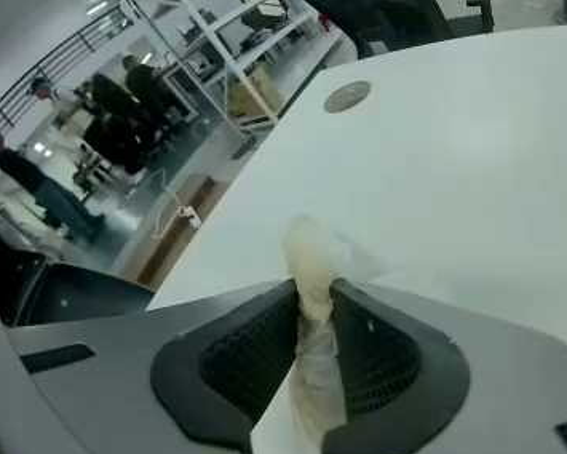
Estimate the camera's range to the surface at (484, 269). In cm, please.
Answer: approx. 9 cm
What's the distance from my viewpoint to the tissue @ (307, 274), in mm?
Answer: approx. 115 mm
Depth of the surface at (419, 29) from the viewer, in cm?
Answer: approx. 49 cm
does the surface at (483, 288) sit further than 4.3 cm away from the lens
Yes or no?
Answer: yes
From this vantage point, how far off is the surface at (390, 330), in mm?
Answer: approx. 78 mm
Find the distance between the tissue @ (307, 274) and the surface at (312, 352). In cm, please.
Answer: approx. 4 cm
